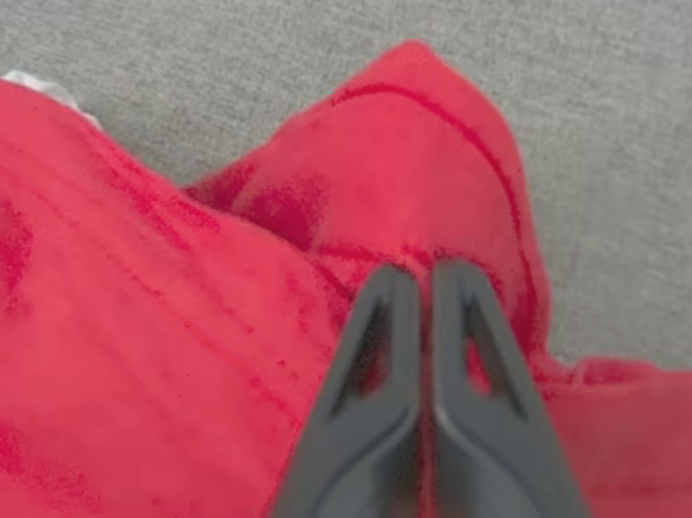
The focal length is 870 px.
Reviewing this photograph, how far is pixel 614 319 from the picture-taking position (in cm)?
19.7

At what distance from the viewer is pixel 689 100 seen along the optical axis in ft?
0.693

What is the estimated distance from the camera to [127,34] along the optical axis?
9.13 inches

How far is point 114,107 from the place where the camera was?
0.739ft

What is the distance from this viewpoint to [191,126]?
0.221 m
